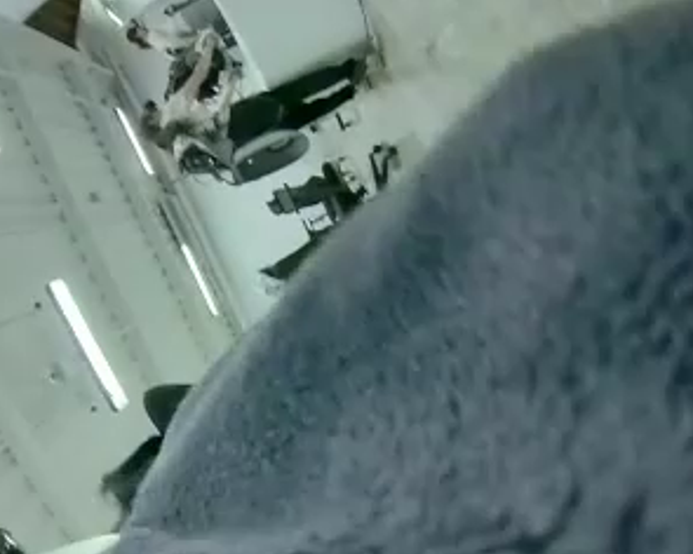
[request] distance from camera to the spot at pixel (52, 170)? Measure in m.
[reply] about 2.94m
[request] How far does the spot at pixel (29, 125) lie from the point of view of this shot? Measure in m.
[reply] about 2.80m
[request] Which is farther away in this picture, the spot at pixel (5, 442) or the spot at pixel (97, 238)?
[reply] the spot at pixel (97, 238)
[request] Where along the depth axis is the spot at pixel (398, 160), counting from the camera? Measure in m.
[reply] about 2.48m
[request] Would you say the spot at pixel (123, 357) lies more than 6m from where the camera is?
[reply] nope
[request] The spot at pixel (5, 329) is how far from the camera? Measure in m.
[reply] about 1.79m
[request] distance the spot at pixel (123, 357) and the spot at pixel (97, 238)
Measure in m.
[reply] about 1.36m
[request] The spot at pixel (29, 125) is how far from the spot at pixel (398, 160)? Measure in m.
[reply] about 3.68m
